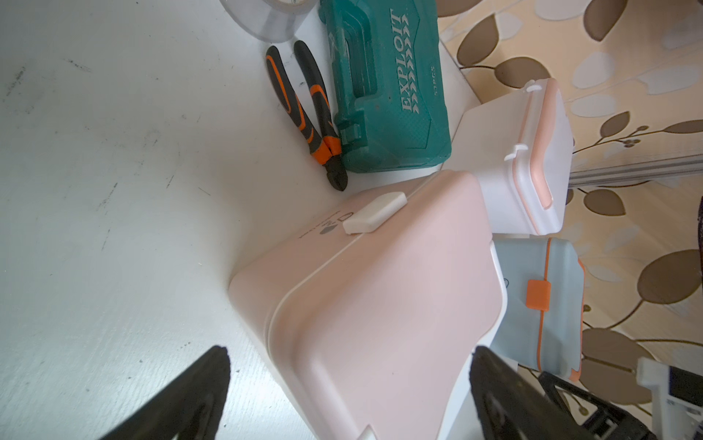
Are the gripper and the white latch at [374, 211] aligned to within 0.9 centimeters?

No.

